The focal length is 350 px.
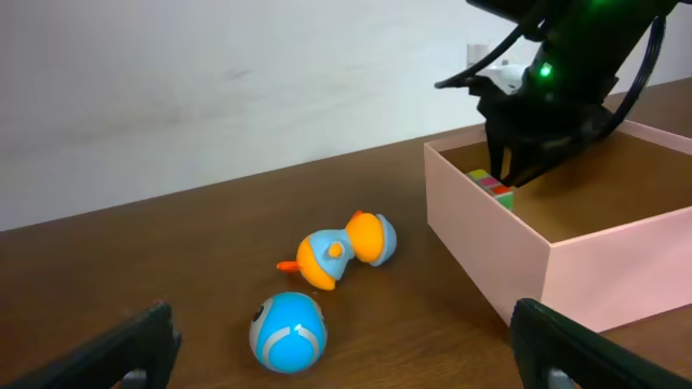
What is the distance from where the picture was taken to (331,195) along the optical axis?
517 mm

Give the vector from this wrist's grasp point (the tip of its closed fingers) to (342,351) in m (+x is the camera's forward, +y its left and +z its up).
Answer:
(0.191, 0.002, -0.094)

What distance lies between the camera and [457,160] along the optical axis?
1.242 feet

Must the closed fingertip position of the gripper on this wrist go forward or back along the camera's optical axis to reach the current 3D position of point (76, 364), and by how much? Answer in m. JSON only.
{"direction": "back", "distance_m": 0.033}

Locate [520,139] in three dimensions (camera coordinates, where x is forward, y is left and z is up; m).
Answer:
(0.285, -0.142, 0.045)

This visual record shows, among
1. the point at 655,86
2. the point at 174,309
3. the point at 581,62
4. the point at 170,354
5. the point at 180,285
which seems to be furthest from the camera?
the point at 655,86

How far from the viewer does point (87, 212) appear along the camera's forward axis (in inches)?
23.52

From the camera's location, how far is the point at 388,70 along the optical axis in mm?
584

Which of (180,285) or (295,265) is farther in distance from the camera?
(180,285)

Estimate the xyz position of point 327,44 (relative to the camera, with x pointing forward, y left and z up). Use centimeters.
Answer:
(54.8, 3.0, 23.6)

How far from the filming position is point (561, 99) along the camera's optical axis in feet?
0.869

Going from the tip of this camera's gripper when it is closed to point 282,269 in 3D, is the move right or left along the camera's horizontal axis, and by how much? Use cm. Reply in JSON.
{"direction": "left", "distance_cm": 6.5}

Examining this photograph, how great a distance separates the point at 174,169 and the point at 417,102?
17.10 inches

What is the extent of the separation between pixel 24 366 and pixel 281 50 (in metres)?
0.483

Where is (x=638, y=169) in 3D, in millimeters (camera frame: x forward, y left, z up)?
(336, -283, 25)

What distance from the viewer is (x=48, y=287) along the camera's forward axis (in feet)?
1.405

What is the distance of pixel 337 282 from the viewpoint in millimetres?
357

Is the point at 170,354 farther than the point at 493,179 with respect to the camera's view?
No

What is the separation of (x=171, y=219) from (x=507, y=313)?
470 mm

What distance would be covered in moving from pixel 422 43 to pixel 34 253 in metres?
0.673

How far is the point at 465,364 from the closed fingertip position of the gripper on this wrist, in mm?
209

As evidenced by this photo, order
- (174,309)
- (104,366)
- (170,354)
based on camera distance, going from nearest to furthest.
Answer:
(104,366)
(170,354)
(174,309)

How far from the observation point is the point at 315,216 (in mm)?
474

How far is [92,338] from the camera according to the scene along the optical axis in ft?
1.127

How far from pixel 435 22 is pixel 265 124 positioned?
1.057 ft

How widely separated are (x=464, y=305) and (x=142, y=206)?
52.8cm

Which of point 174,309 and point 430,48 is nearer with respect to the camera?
point 174,309
